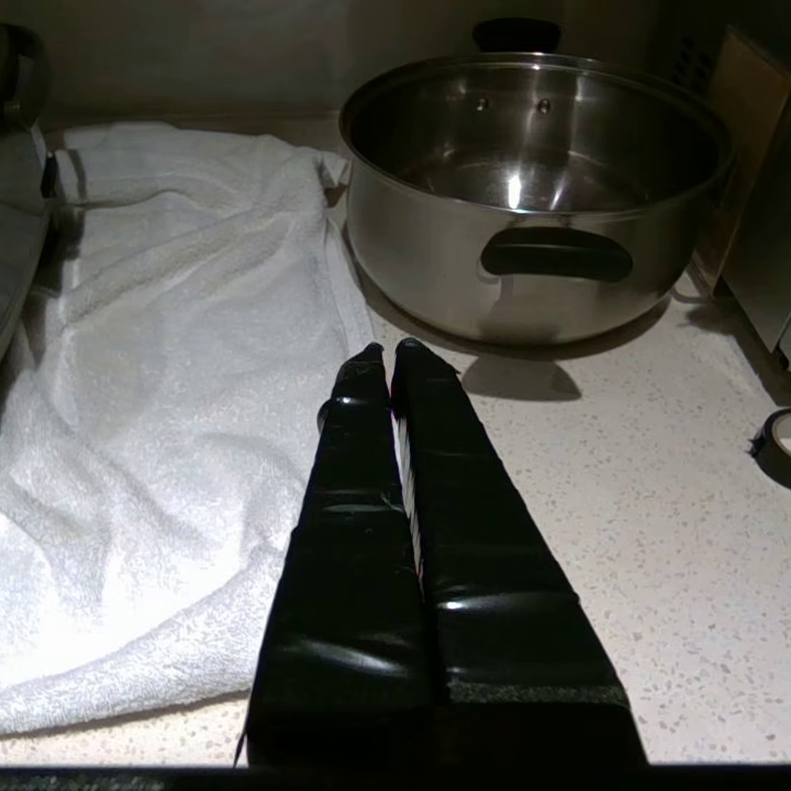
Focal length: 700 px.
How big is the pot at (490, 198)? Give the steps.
Actual size ≈ 21.8 cm
Edge pixels: (348, 198), (709, 198)
Apparent size = 709 - 348 = 361 px
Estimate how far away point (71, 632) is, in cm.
32.5
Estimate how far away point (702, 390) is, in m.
0.447
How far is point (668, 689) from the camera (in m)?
0.318
